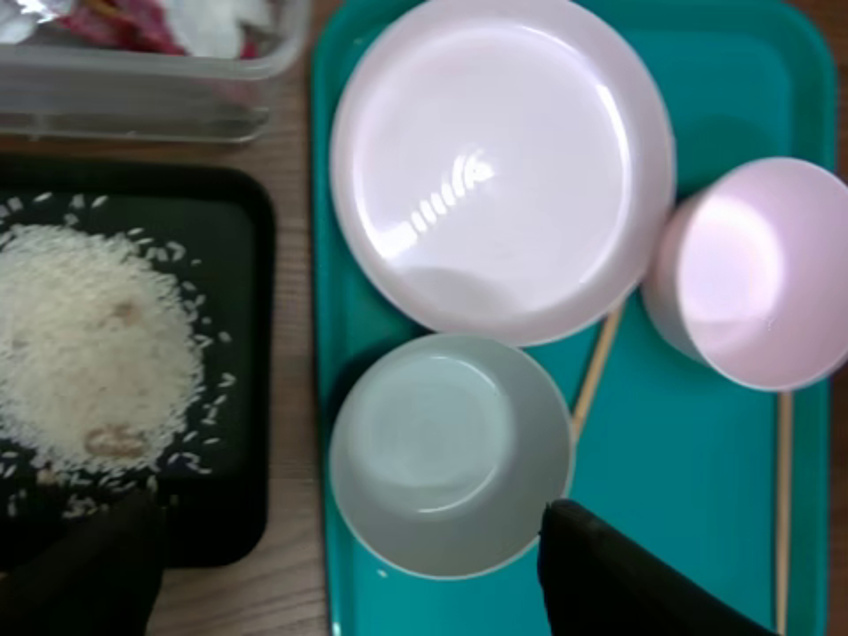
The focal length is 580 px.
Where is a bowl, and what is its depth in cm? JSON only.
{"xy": [453, 433], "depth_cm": 31.5}
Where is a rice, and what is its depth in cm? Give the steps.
Position in the image: (83, 361)
Edge pixels: (85, 234), (85, 472)
Span in pixels = 472 - 234 = 238 px
True span: about 12.1 cm
Distance = focal length * true span / span in pixels = 580 * 12.1 / 238 = 29.5 cm
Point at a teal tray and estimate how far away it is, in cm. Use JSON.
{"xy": [673, 477], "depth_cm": 34.3}
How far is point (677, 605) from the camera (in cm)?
6.1
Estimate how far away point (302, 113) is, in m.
0.30
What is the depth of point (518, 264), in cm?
31.8
